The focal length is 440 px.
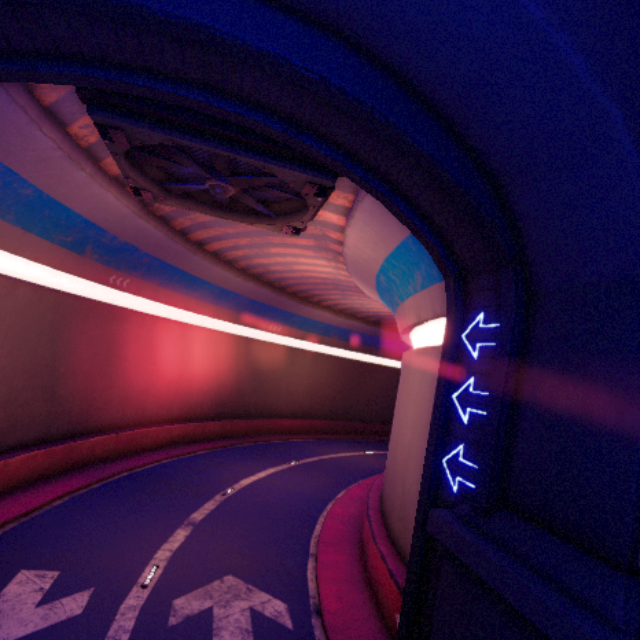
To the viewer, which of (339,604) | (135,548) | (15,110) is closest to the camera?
(15,110)

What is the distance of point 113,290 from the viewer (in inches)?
874

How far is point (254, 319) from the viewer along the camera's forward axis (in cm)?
3399

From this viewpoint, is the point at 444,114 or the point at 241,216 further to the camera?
the point at 241,216

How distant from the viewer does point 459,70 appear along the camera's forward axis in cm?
676

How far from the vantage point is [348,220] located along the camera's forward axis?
45.8ft

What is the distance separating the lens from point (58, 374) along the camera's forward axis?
18932 millimetres

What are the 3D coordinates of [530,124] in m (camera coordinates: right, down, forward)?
(3.15, -2.89, 6.57)

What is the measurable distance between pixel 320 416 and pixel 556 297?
120 feet

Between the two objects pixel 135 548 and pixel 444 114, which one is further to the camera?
pixel 135 548

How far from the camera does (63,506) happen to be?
52.4 ft

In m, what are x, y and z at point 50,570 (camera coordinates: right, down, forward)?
(-7.15, 6.69, 11.64)

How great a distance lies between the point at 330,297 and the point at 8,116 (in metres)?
25.7

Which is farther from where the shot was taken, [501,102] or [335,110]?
[335,110]

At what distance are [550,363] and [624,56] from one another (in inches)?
171

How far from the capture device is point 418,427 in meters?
13.2

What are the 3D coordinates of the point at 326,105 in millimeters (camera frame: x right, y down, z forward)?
(138, -3983, 8426)

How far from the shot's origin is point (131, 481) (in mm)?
19789

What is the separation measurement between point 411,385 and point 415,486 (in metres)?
3.66

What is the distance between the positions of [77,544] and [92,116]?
11936mm

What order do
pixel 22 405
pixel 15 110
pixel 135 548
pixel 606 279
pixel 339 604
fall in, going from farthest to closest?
pixel 22 405 > pixel 135 548 > pixel 339 604 > pixel 15 110 > pixel 606 279

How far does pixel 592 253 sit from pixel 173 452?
24.5m

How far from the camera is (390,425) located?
47489 millimetres
